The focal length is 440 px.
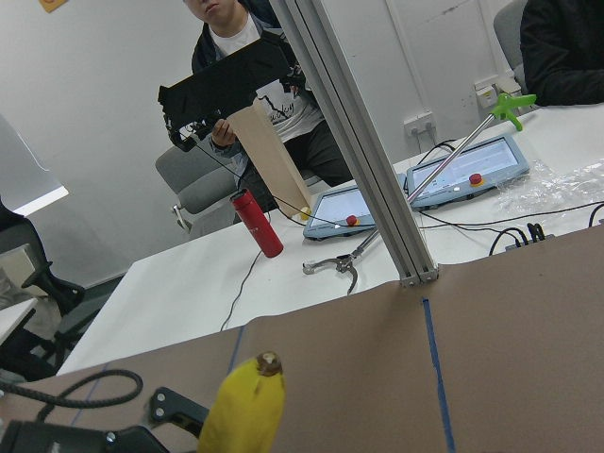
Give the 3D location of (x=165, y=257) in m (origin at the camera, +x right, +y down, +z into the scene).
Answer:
(-0.541, 0.127, 1.718)

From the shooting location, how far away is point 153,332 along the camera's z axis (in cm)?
129.6

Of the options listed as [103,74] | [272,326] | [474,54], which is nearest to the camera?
[272,326]

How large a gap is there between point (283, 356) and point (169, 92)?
34.56 inches

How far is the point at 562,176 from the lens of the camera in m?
1.000

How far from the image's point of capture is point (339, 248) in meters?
1.197

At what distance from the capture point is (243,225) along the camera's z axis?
161.4 centimetres

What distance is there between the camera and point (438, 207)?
1.136 m

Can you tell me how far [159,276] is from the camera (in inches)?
62.79

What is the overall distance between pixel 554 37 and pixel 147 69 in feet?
6.964

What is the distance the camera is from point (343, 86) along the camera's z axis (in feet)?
1.995

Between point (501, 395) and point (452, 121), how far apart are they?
2270mm

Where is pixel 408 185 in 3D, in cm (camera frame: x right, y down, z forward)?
(30.0, -11.3, 124.8)

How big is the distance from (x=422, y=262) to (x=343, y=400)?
268 millimetres

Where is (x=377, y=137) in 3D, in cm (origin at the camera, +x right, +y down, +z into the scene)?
(10.9, -12.9, 64.4)

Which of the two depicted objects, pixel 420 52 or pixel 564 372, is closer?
pixel 564 372

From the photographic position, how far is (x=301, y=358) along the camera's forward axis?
0.794 metres

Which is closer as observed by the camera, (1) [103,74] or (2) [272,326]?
(2) [272,326]

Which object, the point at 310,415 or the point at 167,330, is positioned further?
the point at 167,330

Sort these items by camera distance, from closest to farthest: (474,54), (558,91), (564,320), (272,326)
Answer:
(564,320) → (272,326) → (558,91) → (474,54)

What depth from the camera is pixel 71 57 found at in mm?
2555

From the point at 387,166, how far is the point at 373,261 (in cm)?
45.8

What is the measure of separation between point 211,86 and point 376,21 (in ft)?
4.615
